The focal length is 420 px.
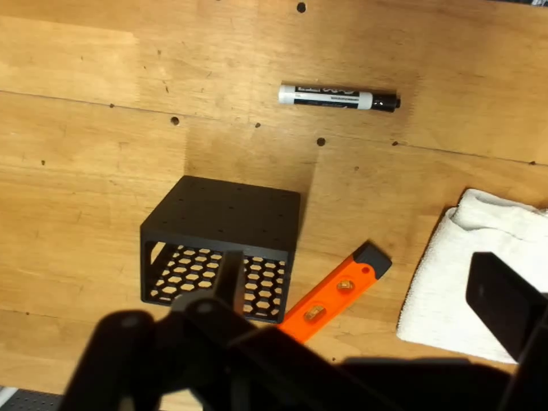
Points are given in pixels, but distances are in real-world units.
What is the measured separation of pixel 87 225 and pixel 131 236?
0.182 ft

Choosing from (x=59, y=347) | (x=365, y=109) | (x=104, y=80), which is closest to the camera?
(x=365, y=109)

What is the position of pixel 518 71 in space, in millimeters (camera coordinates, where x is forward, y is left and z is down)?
(400, -235, -129)

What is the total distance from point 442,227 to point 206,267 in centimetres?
25.6

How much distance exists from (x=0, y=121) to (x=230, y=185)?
0.882 feet

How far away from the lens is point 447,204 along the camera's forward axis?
0.46 metres

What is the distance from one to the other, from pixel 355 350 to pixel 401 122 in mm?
308

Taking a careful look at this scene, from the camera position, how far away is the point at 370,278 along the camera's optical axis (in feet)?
1.61

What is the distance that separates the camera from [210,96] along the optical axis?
440mm

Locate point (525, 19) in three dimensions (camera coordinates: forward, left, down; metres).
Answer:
(0.382, -0.230, -0.171)

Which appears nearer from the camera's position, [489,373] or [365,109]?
[489,373]

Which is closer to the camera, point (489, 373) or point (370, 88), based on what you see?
point (489, 373)

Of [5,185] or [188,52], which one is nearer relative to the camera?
[188,52]

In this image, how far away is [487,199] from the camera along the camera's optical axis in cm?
45.0

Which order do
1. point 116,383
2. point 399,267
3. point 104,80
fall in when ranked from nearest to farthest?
1. point 116,383
2. point 104,80
3. point 399,267

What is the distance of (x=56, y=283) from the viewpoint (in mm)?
562

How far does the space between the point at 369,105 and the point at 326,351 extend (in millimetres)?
334

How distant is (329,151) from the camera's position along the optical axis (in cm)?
45.1

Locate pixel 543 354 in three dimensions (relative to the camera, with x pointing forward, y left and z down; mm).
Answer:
(88, -57, 32)

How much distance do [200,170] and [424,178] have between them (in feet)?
0.81

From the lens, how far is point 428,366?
95 mm

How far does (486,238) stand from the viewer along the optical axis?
0.46 m

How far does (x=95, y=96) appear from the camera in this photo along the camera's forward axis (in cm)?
45.3
